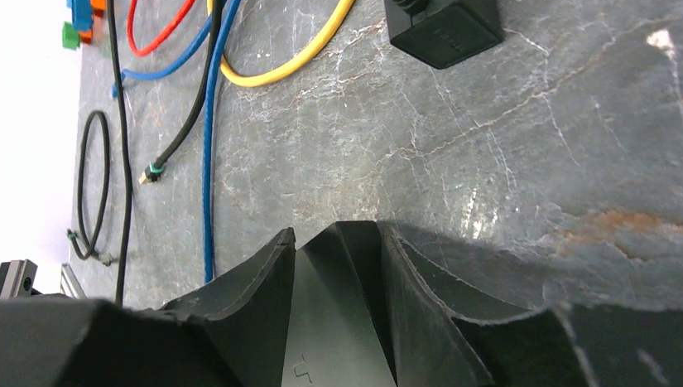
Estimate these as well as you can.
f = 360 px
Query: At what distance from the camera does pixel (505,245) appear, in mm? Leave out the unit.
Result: 120
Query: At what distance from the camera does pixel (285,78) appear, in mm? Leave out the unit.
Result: 212
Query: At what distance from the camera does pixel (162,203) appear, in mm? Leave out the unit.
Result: 350
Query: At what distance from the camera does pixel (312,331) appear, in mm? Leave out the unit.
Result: 147
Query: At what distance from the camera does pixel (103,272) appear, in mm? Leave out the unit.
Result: 513
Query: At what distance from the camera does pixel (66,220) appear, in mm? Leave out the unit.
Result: 758
